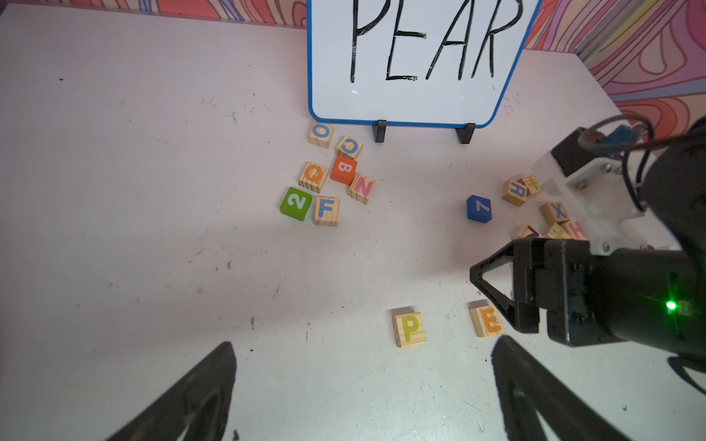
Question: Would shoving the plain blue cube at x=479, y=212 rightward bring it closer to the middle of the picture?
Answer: no

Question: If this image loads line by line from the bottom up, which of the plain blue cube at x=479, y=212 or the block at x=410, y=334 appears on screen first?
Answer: the block

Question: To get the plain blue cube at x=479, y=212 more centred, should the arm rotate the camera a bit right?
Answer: yes

